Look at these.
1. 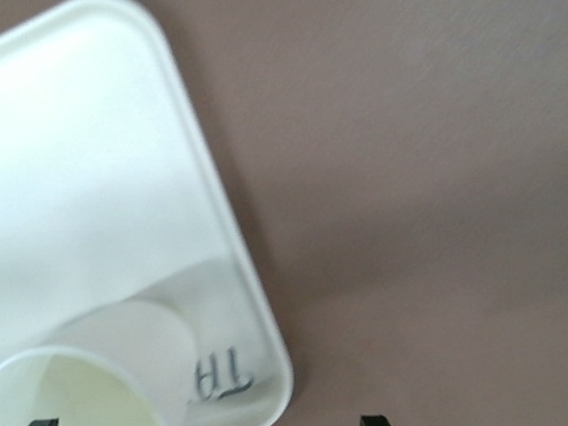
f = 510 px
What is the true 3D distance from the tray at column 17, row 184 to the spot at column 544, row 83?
24.5 centimeters.
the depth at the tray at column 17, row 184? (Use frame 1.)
24.4 centimeters.
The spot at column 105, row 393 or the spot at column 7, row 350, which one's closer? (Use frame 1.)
The spot at column 105, row 393.
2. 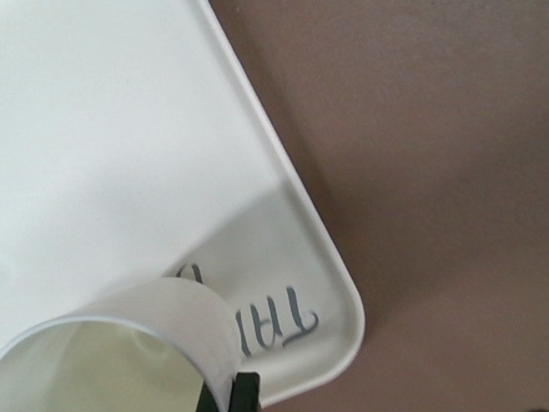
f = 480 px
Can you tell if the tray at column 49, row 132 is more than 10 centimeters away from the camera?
Yes.
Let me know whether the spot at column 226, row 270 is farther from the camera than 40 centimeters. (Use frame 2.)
No.
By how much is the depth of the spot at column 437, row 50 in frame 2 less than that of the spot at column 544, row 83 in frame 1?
3.2 centimeters.
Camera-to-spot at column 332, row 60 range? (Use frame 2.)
19.6 centimeters.
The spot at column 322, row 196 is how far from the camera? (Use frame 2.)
20.8 centimeters.
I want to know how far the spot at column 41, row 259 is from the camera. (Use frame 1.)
25.0 centimeters.
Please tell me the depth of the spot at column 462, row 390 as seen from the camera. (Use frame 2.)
21.8 centimeters.
